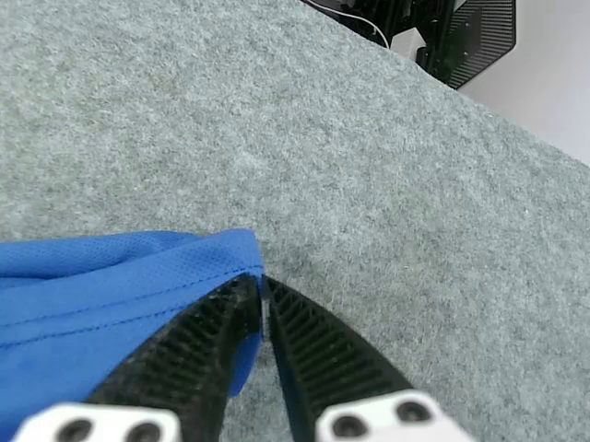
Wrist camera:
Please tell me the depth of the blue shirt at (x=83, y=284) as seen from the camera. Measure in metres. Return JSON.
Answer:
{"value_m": 0.147}
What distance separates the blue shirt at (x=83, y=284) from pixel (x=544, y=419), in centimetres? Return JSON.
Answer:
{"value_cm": 24.1}
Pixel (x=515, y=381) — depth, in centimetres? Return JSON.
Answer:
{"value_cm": 23.1}
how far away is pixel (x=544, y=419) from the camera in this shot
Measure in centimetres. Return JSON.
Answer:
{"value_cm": 22.7}
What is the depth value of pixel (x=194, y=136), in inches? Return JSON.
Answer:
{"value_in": 8.5}
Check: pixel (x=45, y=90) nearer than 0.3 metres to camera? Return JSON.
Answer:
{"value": true}
